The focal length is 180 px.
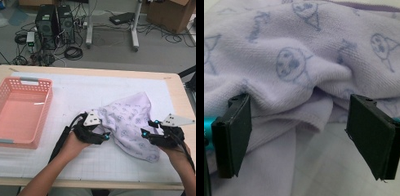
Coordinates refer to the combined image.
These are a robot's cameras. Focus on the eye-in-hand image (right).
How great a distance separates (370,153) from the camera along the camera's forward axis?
8.3cm

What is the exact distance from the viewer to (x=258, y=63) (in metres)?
0.10

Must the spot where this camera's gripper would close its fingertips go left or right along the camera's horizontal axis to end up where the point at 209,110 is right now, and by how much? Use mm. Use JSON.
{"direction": "left", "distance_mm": 44}

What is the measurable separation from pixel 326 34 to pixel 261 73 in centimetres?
4.6

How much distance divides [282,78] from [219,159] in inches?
1.99

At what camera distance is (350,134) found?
100 millimetres

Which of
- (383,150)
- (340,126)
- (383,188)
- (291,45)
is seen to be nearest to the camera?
(383,150)

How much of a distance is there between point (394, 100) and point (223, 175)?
0.13 metres

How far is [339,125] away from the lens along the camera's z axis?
0.15 m

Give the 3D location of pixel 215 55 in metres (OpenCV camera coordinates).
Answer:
(-0.049, -0.024, 0.096)

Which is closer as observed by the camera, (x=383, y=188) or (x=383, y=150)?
(x=383, y=150)

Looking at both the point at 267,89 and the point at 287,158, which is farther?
the point at 287,158

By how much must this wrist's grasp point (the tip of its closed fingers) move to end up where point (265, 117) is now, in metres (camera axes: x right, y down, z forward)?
(-0.018, 0.003, -0.015)

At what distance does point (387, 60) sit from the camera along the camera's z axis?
0.12m

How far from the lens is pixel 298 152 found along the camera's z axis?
132 mm

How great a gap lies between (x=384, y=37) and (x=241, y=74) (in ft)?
0.32

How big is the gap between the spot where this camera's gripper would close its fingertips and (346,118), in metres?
0.05

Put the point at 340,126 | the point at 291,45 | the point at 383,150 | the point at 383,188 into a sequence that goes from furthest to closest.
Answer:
the point at 340,126, the point at 383,188, the point at 291,45, the point at 383,150

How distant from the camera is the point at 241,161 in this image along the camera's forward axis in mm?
76

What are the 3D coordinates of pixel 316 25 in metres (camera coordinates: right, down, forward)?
(0.008, -0.043, 0.108)

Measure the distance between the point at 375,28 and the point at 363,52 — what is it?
0.077 ft

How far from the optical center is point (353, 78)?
115 millimetres

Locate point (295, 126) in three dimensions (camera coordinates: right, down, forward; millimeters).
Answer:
(-6, 22, 137)

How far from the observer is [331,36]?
0.353ft

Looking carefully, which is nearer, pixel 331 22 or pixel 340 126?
pixel 331 22

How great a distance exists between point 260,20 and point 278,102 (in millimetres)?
48

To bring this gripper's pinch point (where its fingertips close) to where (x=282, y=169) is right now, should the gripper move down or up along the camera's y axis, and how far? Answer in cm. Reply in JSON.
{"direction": "down", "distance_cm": 3.9}
